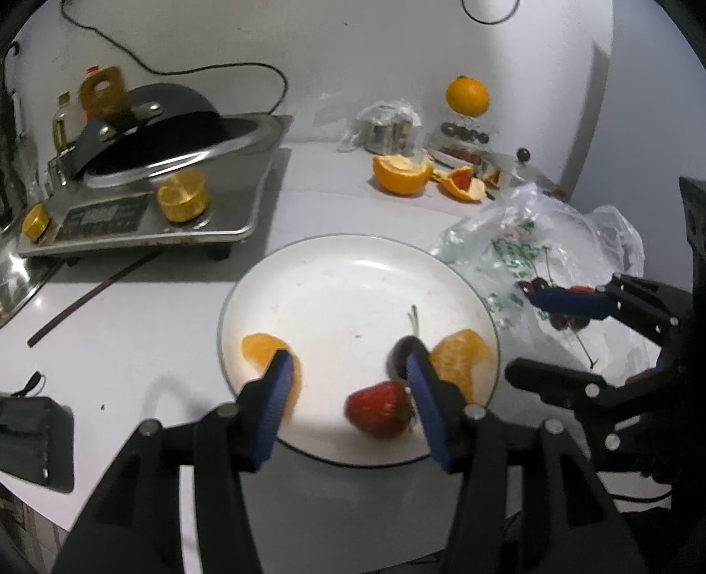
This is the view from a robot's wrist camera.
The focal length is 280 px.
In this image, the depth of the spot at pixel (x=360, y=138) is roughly 53 cm.
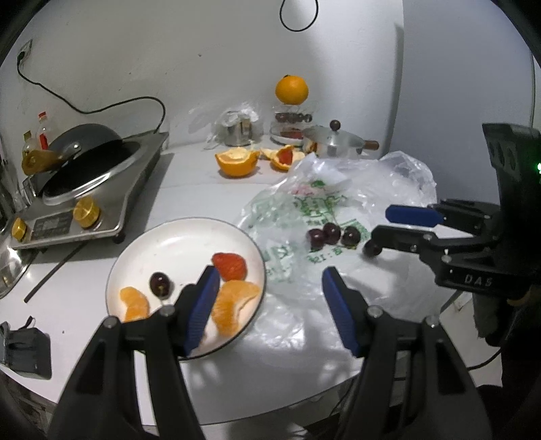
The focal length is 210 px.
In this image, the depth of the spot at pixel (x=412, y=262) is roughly 25 cm.
